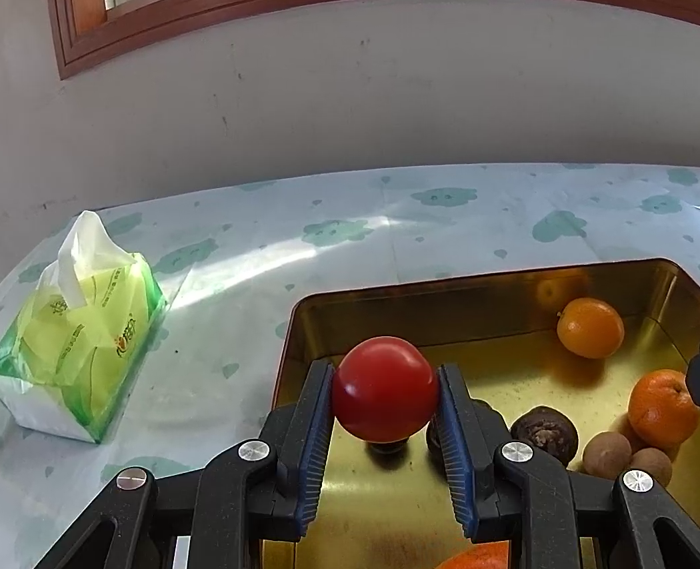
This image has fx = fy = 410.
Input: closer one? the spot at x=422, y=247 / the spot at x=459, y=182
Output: the spot at x=422, y=247
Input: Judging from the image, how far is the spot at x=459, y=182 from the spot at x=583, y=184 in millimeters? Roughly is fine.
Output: about 148 millimeters
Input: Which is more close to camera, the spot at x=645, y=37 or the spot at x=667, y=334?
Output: the spot at x=667, y=334
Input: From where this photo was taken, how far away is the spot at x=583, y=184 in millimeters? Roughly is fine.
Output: about 403 millimeters
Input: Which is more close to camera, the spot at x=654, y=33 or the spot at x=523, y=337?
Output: the spot at x=523, y=337
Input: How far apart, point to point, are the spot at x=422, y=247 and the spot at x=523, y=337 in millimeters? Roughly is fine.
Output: about 128 millimeters
